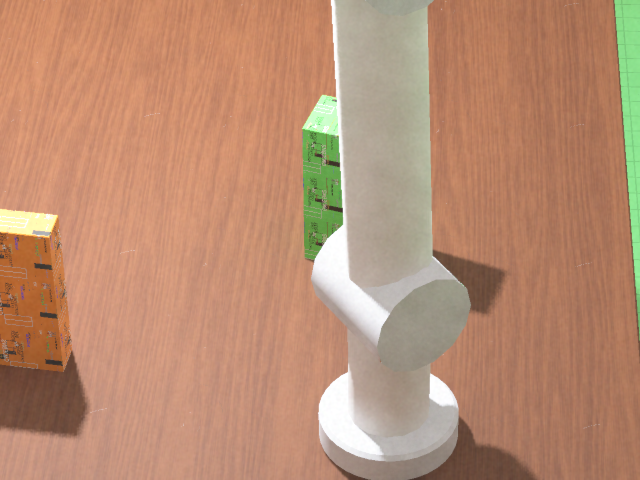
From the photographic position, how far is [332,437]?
223.5 cm

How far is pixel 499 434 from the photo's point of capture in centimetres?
228.2

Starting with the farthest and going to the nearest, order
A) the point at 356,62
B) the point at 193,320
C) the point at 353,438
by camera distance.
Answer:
the point at 193,320, the point at 353,438, the point at 356,62

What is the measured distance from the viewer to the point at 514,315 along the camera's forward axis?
7.920 ft

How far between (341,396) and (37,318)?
31.0 centimetres

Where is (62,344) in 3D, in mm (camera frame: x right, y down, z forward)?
(-256, 104, 2338)

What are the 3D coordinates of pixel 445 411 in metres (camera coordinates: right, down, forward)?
(0.120, 0.165, 2.257)

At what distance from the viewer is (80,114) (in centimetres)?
268.3

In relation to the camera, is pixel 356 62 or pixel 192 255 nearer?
pixel 356 62

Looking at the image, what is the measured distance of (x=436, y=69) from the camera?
9.001 ft

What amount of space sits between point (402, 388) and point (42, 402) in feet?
1.229

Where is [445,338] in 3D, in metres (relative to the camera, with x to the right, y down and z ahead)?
(0.115, 0.090, 2.157)

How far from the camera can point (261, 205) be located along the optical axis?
2554 mm

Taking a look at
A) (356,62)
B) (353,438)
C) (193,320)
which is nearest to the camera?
(356,62)

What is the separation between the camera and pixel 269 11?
2.838 m

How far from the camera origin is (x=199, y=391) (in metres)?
2.332

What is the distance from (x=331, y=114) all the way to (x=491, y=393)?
1.074 ft

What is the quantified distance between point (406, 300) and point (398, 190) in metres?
0.114

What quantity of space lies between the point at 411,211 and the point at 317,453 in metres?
0.321

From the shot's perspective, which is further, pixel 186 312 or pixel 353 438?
pixel 186 312

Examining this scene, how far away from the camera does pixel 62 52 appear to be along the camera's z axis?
9.108 feet

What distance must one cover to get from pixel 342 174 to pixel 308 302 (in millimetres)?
391
